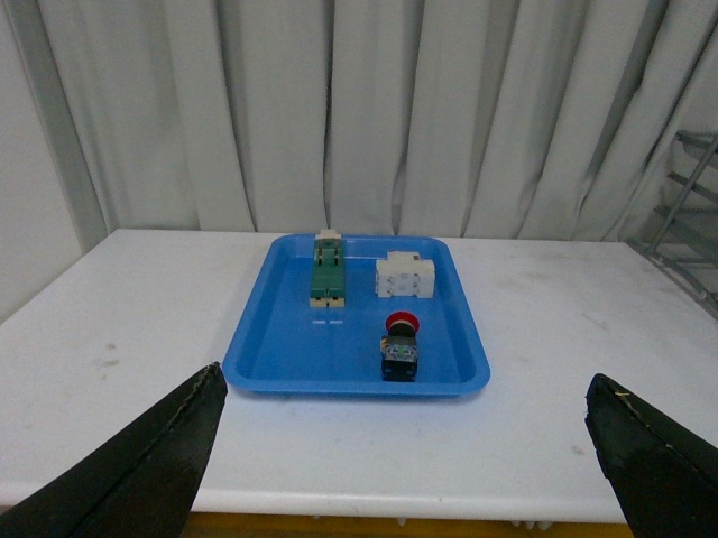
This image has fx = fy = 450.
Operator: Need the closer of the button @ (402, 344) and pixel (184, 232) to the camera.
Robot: The button @ (402, 344).
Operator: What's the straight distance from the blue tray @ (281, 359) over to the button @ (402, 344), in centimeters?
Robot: 13.5 cm.
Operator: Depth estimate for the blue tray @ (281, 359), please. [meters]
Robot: 0.493 m.
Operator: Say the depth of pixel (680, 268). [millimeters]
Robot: 656 mm.
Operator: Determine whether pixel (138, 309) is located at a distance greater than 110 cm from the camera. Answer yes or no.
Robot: No.
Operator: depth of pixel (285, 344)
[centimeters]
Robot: 51.4 cm.
